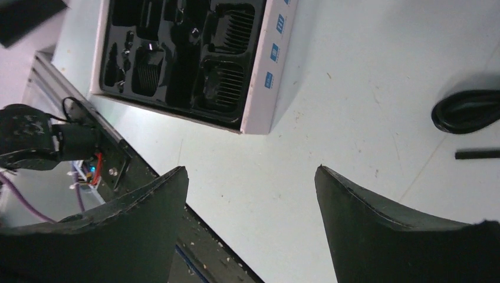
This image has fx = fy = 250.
Q1. Find which of the comb @ (x=227, y=82) and the brush @ (x=477, y=154) is closer to the robot's fingertips.
A1. The comb.

Q2. What's the remaining forward stroke to the box @ (x=272, y=59)? No need to be exact.
A2. 151 mm.

Q3. how much do we shift the wrist sideways to center the fingers on the box @ (x=272, y=59)
No need to be exact.
A3. Right by 22 mm.

